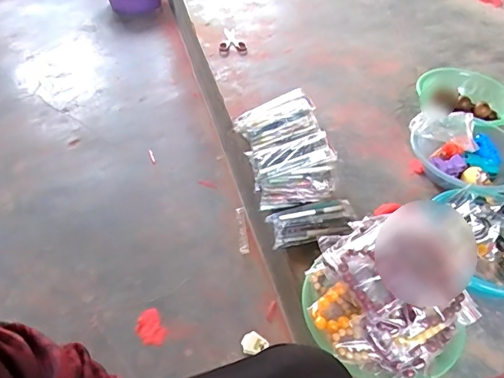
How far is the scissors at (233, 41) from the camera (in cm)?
137.4
